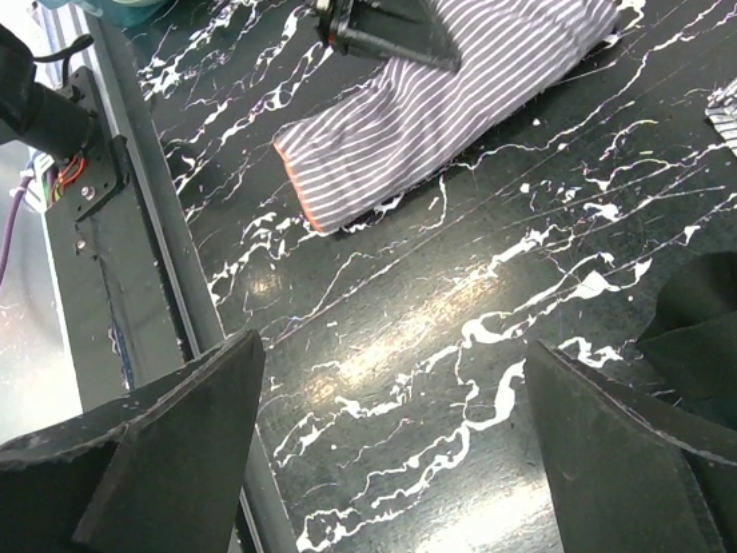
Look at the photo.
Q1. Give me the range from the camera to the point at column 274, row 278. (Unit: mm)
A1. 421mm.

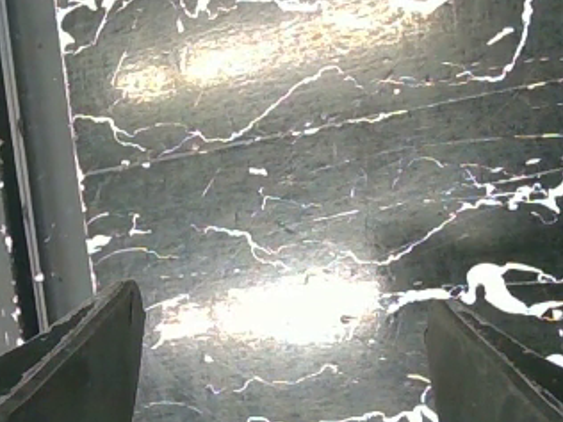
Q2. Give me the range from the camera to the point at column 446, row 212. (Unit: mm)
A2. 281mm.

